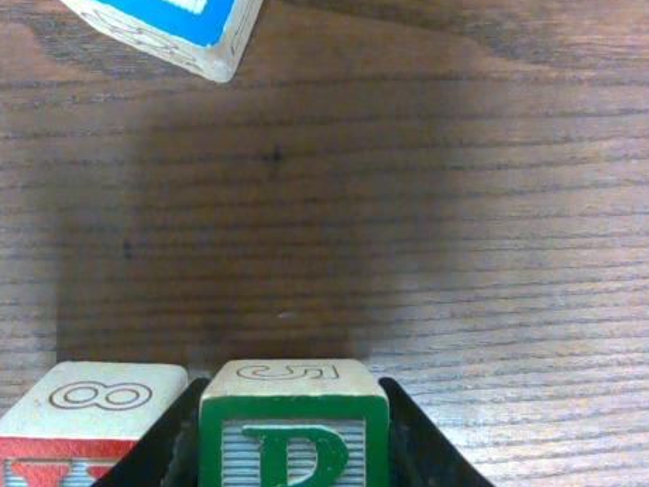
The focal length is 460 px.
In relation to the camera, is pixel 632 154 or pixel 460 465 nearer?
pixel 460 465

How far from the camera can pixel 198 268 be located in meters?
0.100

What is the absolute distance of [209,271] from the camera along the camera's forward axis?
0.100 meters

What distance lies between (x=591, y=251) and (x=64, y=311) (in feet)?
0.399

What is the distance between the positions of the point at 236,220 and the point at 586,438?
4.06 inches

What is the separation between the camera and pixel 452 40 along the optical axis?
99mm

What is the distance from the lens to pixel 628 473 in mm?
124

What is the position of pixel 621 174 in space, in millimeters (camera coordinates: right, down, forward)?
(67, -16, 110)

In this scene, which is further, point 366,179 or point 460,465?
point 366,179

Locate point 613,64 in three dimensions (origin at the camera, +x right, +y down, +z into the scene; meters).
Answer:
(0.063, -0.039, 0.105)

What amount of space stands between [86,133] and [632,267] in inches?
5.03

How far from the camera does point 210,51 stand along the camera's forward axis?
68mm

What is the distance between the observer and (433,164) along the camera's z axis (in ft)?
0.339

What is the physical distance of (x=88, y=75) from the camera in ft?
0.296

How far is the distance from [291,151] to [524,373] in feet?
0.253

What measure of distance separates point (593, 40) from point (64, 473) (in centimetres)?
13.4

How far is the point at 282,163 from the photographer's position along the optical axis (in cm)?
9.9

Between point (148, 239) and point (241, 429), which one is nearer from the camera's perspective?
point (241, 429)

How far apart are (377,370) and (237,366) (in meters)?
0.034

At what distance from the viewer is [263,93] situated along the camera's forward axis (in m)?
0.096

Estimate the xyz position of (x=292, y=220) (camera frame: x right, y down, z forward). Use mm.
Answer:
(-7, -5, 101)

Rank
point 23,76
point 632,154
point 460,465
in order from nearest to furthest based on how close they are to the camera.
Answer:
point 460,465 < point 23,76 < point 632,154

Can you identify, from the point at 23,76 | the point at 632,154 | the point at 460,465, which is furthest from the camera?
the point at 632,154
